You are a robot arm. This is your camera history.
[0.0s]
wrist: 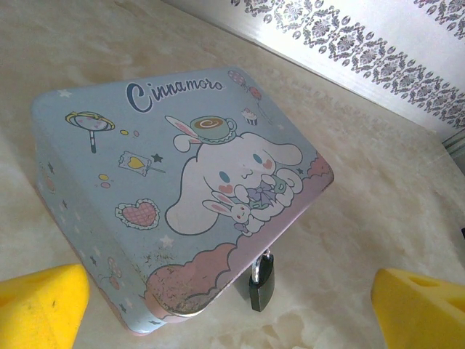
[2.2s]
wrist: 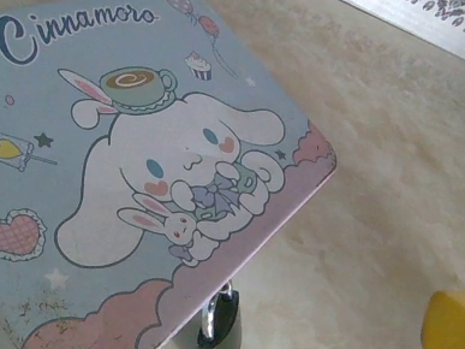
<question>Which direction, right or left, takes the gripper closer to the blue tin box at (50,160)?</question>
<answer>left</answer>
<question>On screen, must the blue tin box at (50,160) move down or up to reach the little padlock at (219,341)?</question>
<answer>down</answer>
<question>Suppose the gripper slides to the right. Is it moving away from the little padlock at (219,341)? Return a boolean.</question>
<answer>false</answer>
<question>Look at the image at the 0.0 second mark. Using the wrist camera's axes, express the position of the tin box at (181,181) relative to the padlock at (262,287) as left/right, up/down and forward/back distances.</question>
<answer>left by 1.9 inches, up by 2.9 inches and back by 1.7 inches</answer>
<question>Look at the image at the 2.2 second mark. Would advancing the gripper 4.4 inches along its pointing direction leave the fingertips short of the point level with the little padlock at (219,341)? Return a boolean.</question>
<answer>false</answer>
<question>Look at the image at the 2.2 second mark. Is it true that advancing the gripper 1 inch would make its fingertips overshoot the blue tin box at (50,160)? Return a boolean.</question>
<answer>false</answer>
